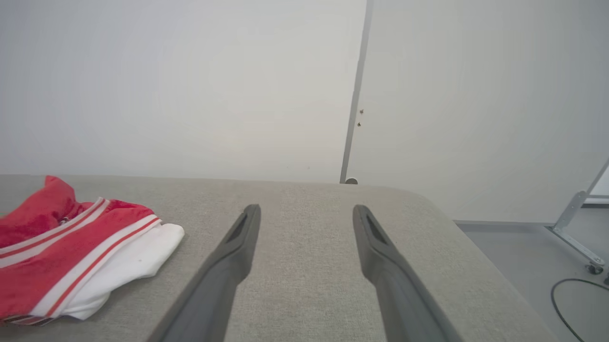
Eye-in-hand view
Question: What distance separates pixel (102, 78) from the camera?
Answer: 53.5 cm.

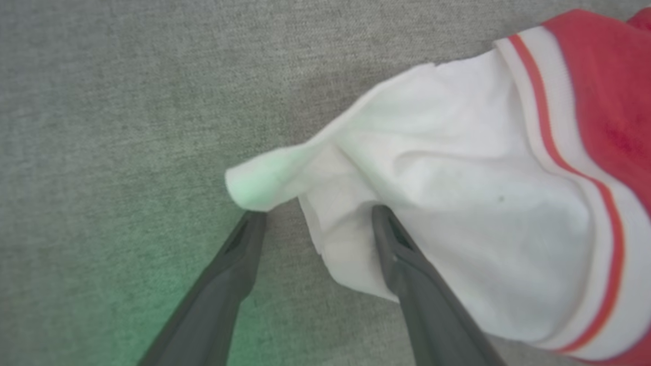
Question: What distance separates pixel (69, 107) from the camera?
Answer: 8.4 cm.

